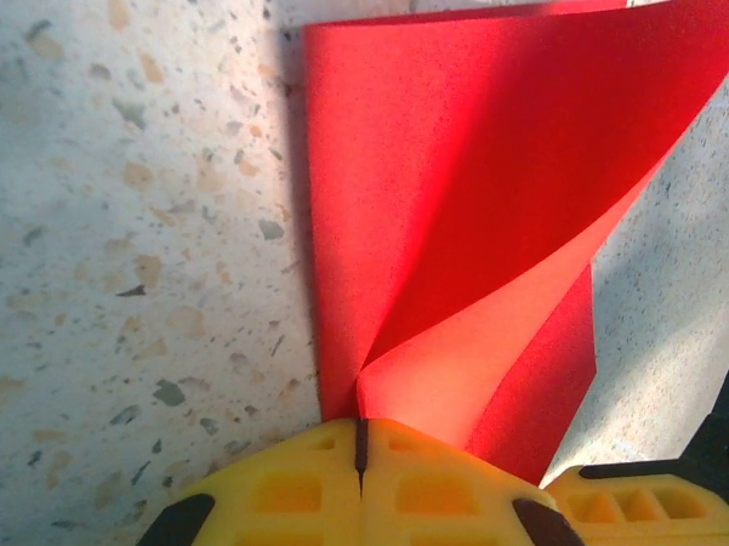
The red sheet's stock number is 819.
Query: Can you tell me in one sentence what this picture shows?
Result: Yellow gripper fingers are at the edge of a folded, bright red sheet lying on a pale, speckled surface.
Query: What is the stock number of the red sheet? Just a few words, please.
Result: Stock number 819
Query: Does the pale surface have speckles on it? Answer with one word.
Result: Yes
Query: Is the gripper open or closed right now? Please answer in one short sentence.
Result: The gripper looks closed, with its fingertips together.
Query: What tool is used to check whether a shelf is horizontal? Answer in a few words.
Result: A spirit level
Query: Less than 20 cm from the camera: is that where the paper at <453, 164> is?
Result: Yep
